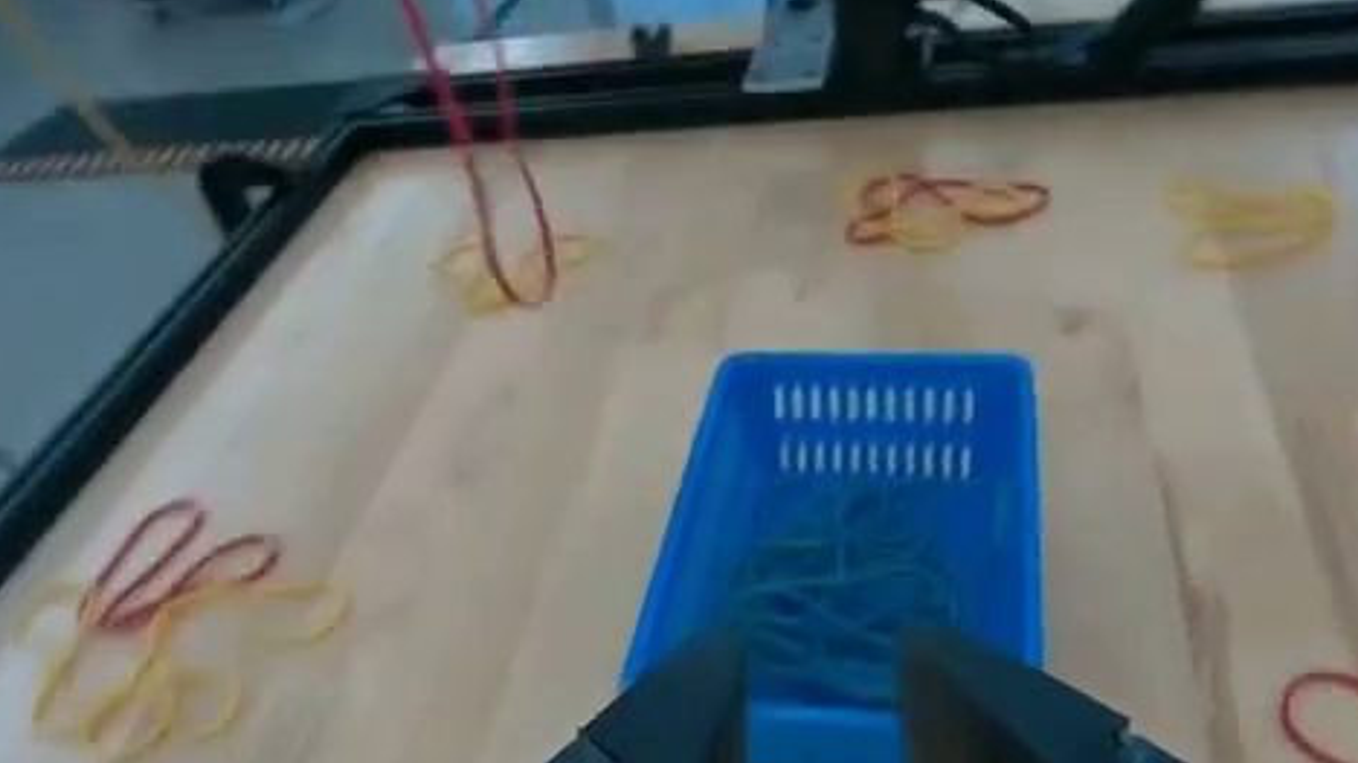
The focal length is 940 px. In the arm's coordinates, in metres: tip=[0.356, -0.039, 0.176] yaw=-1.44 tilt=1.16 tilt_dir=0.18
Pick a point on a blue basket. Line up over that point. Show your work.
Blue basket: pixel (866, 541)
Spot straight below the gripper: below the picture
Gap right in the picture ≈ 0.017 m
Gap up in the picture ≈ 0.177 m
Picture right, in the arm's axes = (cos(yaw), sin(yaw)) = (cos(-1.44), sin(-1.44)) = (0.130, -0.991)
Picture up, in the arm's axes = (-sin(yaw), cos(yaw)) = (0.991, 0.130)
Move = gap right × picture right + gap up × picture up = 0.017 × (0.130, -0.991) + 0.177 × (0.991, 0.130) = (0.178, 0.006) m
New position = tip + move = (0.356, -0.039) + (0.178, 0.006) = (0.534, -0.033) m
Distance to move = √(0.178² + 0.006²) = 0.178 m
Already lined up (within 0.02 m)? 0.178 ≥ 0.02, so no
